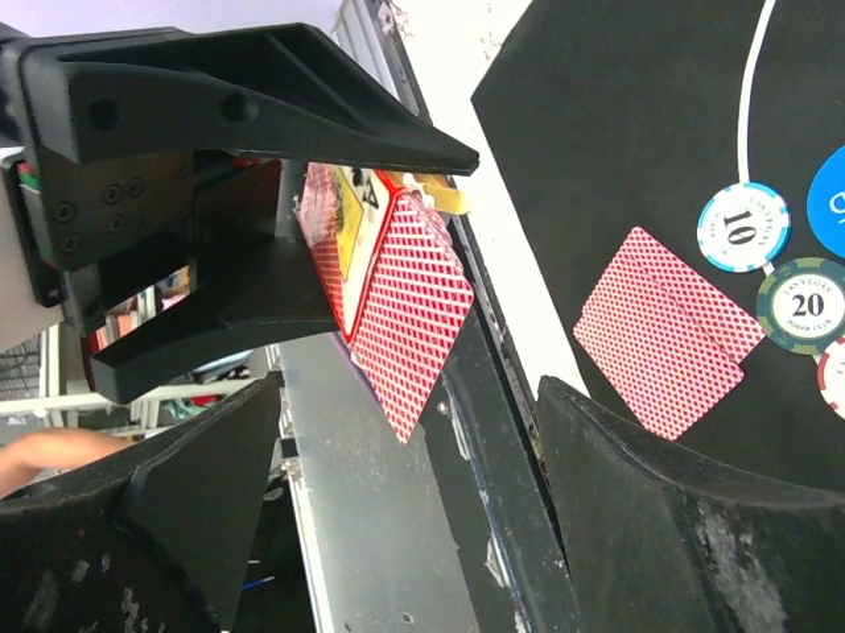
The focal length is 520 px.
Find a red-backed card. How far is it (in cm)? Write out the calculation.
Location: (667, 368)
Edges: (595, 290), (705, 411)
Size in pixels = √((705 - 595)² + (411 - 290)²) = 164 px
Physical size ≈ 8.9 cm
Distance = focal length × physical size / size in pixels = 520 × 8.9 / 164 = 28.2 cm
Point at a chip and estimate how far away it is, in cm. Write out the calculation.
Location: (743, 223)
Edges: (713, 197), (773, 258)
Size in pixels = √((773 - 713)² + (258 - 197)²) = 86 px
Physical size ≈ 4.0 cm
Distance = focal length × physical size / size in pixels = 520 × 4.0 / 86 = 24.2 cm
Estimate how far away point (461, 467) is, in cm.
43.0
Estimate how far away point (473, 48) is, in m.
0.396
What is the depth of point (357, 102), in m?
0.179
